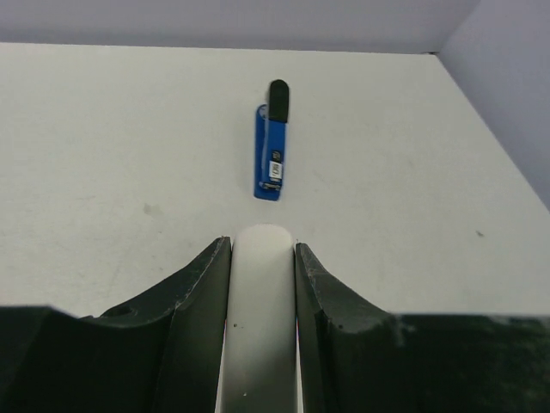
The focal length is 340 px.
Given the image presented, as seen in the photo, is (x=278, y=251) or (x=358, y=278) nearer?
(x=278, y=251)

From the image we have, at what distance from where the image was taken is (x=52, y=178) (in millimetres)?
346

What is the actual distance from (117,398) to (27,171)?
373 millimetres

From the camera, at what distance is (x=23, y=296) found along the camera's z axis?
29.0cm

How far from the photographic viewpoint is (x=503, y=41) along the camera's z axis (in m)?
0.616

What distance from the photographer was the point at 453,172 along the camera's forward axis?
21.15 inches

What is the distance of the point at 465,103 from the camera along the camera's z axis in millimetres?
649

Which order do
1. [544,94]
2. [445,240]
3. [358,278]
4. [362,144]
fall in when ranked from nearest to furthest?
[358,278] → [445,240] → [362,144] → [544,94]

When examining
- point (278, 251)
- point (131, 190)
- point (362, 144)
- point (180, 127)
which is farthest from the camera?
point (362, 144)

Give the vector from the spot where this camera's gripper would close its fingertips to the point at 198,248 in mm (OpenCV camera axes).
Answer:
(-73, 23, 207)

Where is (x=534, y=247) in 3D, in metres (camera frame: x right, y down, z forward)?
(0.399, 0.056, 0.509)

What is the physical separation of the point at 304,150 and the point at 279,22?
22.9 cm

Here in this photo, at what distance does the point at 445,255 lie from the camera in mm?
449

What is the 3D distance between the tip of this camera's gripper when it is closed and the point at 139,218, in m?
0.244

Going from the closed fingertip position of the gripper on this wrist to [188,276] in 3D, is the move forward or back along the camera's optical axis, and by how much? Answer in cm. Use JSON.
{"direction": "back", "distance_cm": 4.9}

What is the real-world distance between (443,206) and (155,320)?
1.665 feet

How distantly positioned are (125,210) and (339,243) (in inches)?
9.63

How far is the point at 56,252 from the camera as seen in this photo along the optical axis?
0.314m

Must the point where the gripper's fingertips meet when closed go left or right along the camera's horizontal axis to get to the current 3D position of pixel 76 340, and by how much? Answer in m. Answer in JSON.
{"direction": "left", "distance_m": 0.020}

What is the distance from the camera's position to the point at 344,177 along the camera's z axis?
0.463 m

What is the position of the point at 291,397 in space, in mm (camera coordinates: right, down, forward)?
(6, 65, 116)

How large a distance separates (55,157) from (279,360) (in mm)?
352

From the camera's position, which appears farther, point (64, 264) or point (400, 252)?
point (400, 252)

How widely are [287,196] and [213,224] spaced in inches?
3.96

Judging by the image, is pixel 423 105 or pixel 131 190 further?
pixel 423 105

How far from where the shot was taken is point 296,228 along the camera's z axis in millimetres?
401

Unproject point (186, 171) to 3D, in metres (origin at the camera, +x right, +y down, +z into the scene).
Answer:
(-0.102, -0.045, 0.395)
